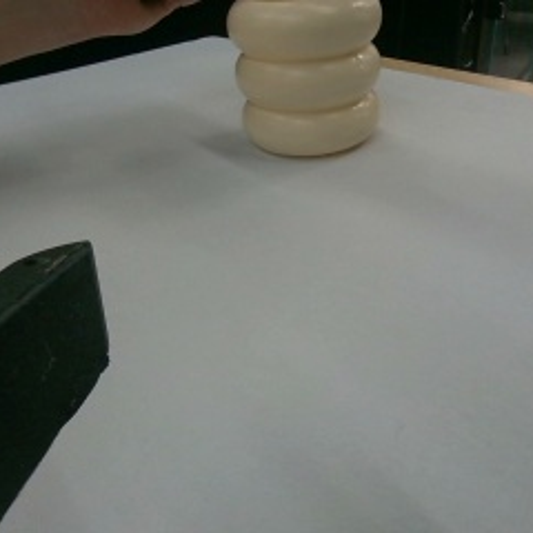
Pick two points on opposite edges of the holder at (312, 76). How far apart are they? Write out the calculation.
Real span ≈ 9.4 cm
Edge pixels: (236, 78), (376, 78)
Span in the image = 376 − 236 = 140 px
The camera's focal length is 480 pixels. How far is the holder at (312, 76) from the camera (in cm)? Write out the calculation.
Depth = focal length × real span / span in the image = 480 × 9.4 / 140 = 32.2 cm
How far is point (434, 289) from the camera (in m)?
0.215
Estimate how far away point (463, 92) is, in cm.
43.7
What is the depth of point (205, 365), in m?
0.190
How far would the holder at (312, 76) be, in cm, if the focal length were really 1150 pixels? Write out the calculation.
Depth = focal length × real span / span in the image = 1150 × 9.4 / 140 = 77.2 cm
